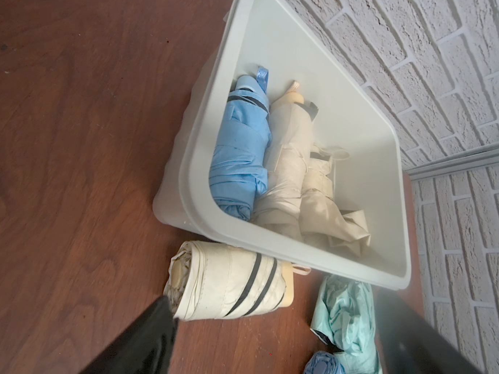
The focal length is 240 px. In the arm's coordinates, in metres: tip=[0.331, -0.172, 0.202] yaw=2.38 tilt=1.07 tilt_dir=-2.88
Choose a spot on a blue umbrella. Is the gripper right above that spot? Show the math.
Blue umbrella: at (237, 171)
Spot straight below the gripper: (134, 282)
Gap right in the picture ≈ 0.038 m
Gap up in the picture ≈ 0.083 m
Picture right, in the arm's axes = (cos(yaw), sin(yaw)) = (cos(2.38), sin(2.38)) = (-0.724, 0.690)
Picture up, in the arm's axes = (-sin(yaw), cos(yaw)) = (-0.690, -0.724)
Move = gap right × picture right + gap up × picture up = 0.038 × (-0.724, 0.690) + 0.083 × (-0.690, -0.724) = (-0.085, -0.034) m
New position = tip + move = (0.331, -0.172) + (-0.085, -0.034) = (0.246, -0.206) m
Distance to move = √((-0.085)² + (-0.034)²) = 0.092 m
Lined up (within 0.02 m)? 0.092 ≥ 0.02, so no
